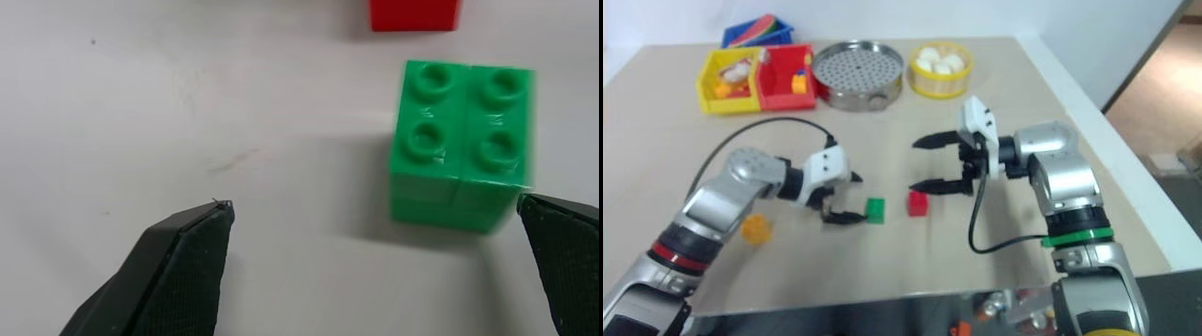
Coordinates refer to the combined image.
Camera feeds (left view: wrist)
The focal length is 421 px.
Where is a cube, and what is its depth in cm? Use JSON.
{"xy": [463, 142], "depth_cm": 10.2}
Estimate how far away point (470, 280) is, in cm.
11.8
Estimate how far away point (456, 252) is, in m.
0.121
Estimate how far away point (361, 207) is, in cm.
13.1
